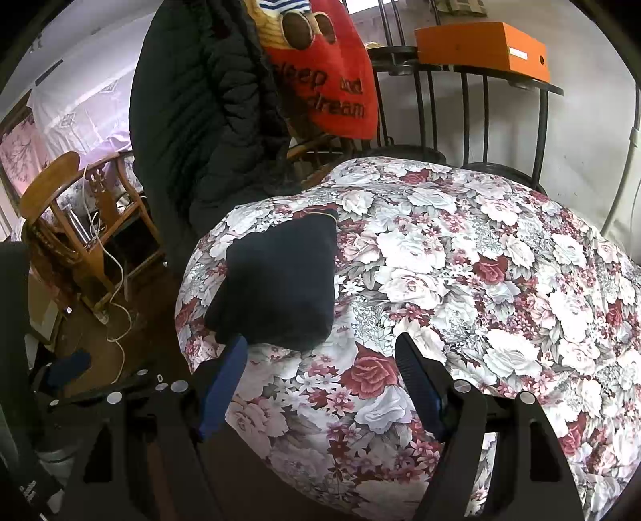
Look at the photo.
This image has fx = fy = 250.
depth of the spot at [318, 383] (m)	0.253
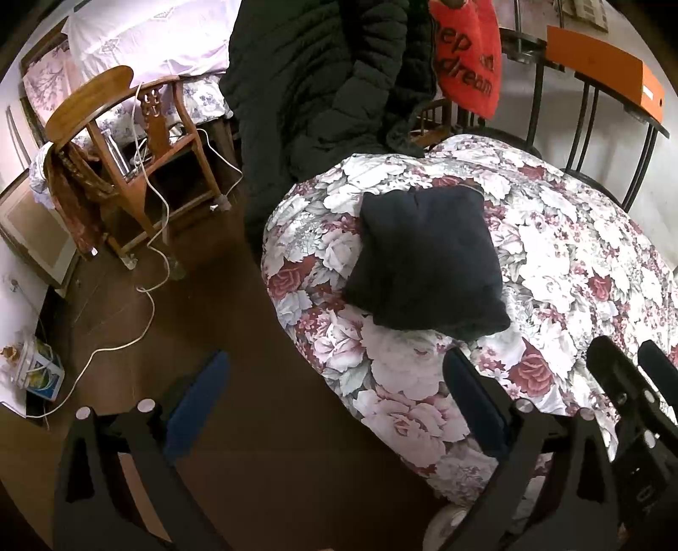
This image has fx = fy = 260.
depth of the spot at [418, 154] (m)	0.472
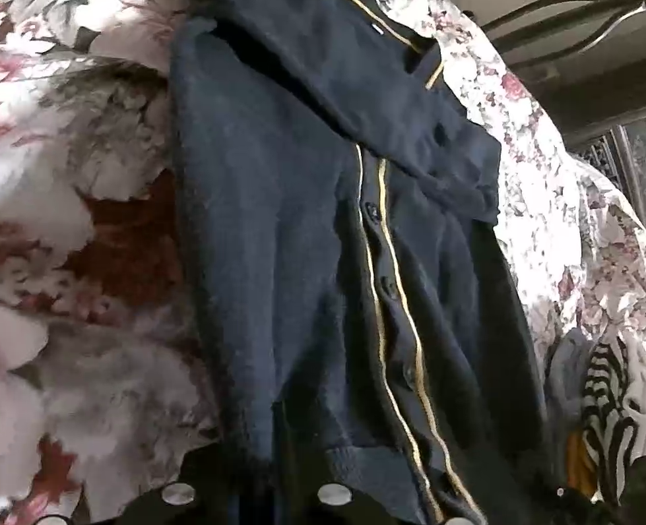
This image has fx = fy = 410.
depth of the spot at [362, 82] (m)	0.276
